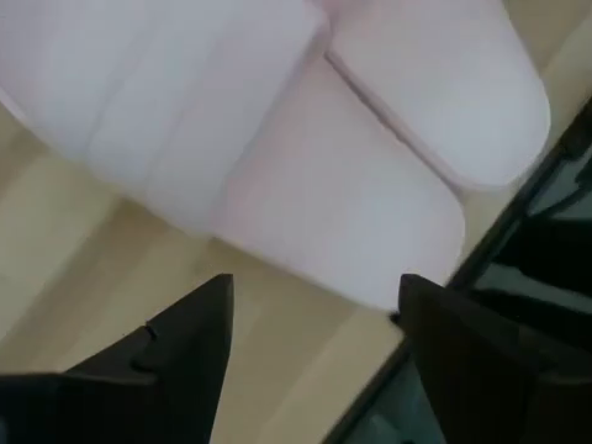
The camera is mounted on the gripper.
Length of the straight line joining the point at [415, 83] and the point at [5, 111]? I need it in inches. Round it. 7
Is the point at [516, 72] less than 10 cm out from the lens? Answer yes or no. no
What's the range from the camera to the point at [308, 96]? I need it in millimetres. 198
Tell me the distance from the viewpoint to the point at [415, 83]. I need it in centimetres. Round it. 20
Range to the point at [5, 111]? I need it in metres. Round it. 0.16
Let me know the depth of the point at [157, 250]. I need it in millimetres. 190
